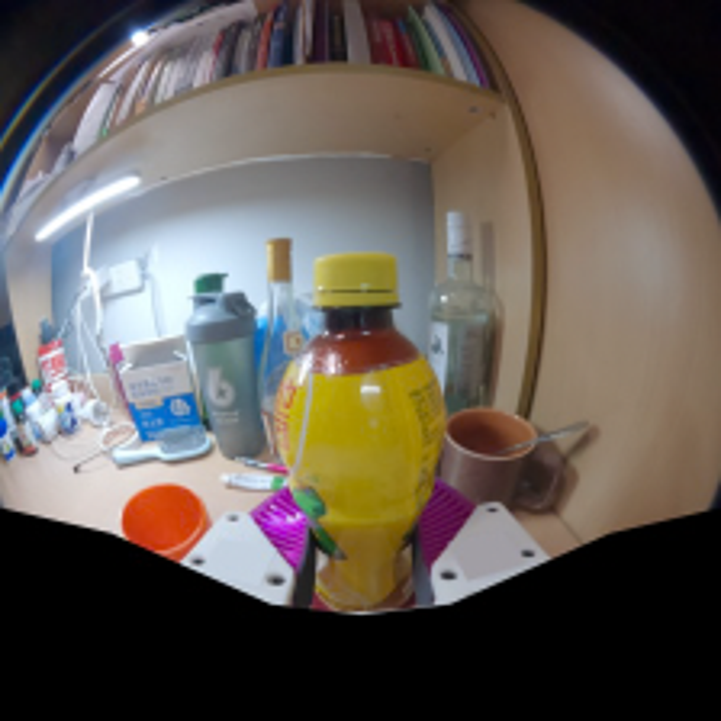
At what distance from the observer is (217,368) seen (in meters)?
0.296

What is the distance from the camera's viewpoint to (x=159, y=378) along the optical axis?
0.341 meters

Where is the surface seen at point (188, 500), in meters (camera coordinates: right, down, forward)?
(-0.144, 0.118, 0.177)

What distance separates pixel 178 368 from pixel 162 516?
9.60 inches

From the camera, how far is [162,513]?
0.169 metres

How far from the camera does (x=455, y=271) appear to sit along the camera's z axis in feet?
0.990

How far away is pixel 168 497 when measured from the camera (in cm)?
17.6

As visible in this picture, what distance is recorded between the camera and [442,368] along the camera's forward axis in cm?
31.4

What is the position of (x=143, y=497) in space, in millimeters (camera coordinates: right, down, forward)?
(-186, 118, 158)

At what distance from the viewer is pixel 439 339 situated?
307mm

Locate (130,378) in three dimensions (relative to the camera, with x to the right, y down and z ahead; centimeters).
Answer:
(-35.2, 2.9, 31.5)

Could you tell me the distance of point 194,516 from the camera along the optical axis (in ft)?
0.584

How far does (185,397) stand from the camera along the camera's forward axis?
0.370m
